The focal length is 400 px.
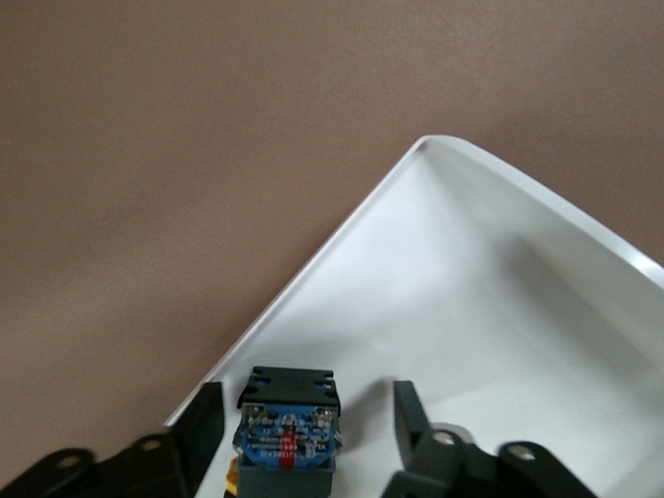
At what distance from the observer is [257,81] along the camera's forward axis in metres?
0.220

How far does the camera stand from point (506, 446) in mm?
106

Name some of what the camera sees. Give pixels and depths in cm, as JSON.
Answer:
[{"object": "open drawer", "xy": [498, 301], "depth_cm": 16.0}]

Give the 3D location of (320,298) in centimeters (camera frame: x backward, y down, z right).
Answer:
(-15.4, 1.8, -0.6)

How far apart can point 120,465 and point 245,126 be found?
0.172 metres

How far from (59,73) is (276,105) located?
0.387 ft

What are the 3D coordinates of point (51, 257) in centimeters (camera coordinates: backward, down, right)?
(-23.0, 0.4, -16.4)

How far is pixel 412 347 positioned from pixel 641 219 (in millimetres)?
184

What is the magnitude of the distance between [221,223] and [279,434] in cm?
13.3

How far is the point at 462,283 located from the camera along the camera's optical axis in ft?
0.518

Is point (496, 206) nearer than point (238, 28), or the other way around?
point (496, 206)

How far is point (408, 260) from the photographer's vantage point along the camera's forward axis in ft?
0.510

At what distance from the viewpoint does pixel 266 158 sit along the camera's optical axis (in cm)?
22.6

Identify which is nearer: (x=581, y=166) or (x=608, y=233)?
(x=608, y=233)

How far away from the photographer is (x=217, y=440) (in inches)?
5.80

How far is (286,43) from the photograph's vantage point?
21.8 centimetres

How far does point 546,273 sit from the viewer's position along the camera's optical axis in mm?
157
